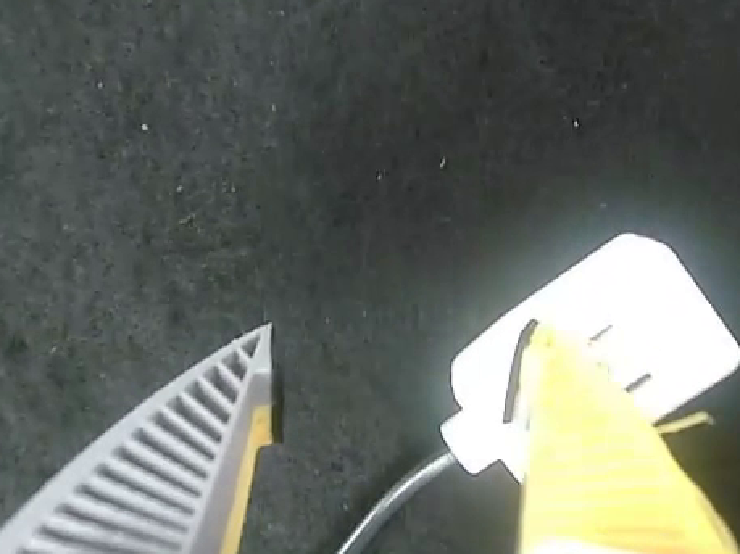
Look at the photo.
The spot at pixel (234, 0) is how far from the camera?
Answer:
roughly 15.1 cm
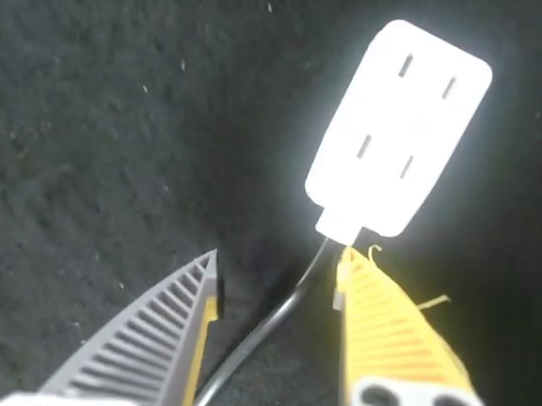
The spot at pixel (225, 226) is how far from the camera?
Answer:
roughly 13.8 cm
